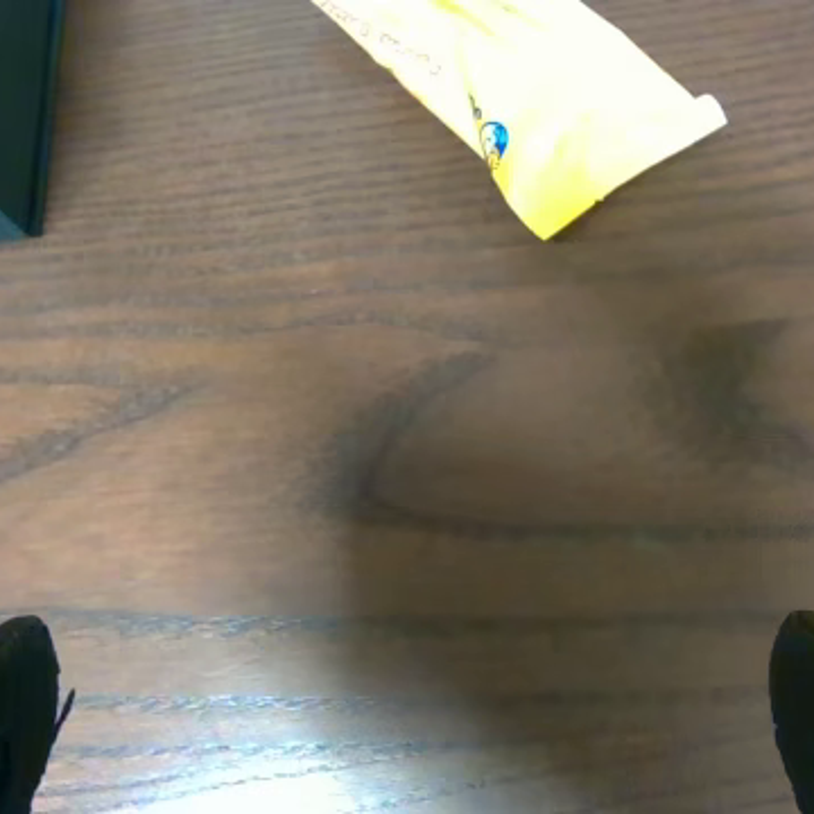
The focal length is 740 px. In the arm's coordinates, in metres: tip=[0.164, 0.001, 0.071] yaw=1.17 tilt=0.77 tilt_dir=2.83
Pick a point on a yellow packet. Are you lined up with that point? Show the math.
Yellow packet: at (532, 78)
Where the gripper would land if lowered straight down: (433, 667)
Error right in the image ~ 0.027 m
Error up in the image ~ 0.143 m
Image right, in the arm's axes = (cos(yaw), sin(yaw)) = (cos(1.17), sin(1.17)) = (0.390, 0.921)
Image up, in the arm's axes = (-sin(yaw), cos(yaw)) = (-0.921, 0.390)
Move = error right * image right + error up * image up = 0.027 * (0.390, 0.921) + 0.143 * (-0.921, 0.390) = (-0.121, 0.081) m
Goal = tip + move = (0.164, 0.001) + (-0.121, 0.081) = (0.043, 0.082) m
Length of the move = sqrt((-0.121)**2 + 0.081**2) = 0.146 m
Lined up (within 0.02 m)? 0.146 >= 0.02, so no
